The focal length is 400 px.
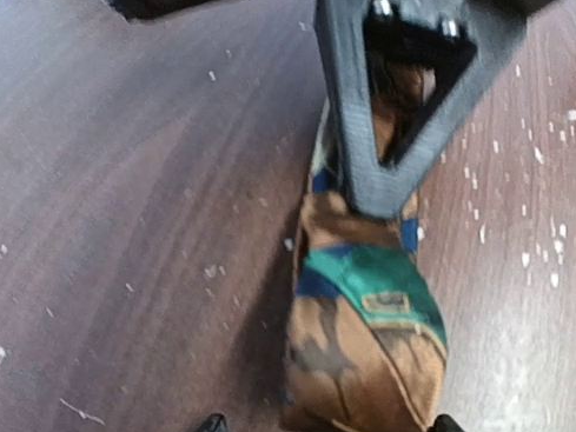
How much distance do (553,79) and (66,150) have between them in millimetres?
264

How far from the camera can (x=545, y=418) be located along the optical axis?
0.298 feet

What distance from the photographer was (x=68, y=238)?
0.143 m

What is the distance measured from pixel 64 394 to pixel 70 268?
0.048 m

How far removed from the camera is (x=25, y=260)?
13.9 centimetres

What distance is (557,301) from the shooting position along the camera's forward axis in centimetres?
11.2

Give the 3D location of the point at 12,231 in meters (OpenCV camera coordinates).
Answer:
(-0.123, 0.006, 0.148)

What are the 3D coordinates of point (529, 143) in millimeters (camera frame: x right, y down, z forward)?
(109, -34, 155)

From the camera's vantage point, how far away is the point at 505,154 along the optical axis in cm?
15.1

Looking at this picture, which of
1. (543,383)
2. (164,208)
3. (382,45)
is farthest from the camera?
(164,208)

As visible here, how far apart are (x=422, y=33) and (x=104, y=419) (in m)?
0.153

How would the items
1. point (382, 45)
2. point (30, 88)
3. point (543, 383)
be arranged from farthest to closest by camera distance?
point (30, 88), point (382, 45), point (543, 383)

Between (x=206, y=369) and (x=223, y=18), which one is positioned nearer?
(x=206, y=369)

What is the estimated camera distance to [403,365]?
0.068 metres

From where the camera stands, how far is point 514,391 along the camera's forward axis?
9.7cm

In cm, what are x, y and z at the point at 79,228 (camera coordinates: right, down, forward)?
(-8.4, 0.5, 14.5)

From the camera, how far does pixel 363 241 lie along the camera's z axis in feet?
0.311

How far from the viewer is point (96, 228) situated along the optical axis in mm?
144

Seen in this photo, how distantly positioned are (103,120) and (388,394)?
181 millimetres

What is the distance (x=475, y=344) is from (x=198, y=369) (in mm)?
85

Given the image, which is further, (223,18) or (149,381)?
(223,18)
